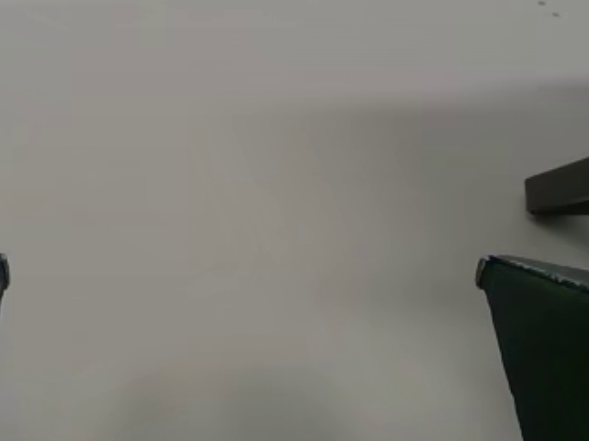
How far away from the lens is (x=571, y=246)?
20.7 centimetres

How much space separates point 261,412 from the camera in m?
0.142

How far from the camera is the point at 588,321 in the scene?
8.3 centimetres

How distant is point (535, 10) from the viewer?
360 millimetres
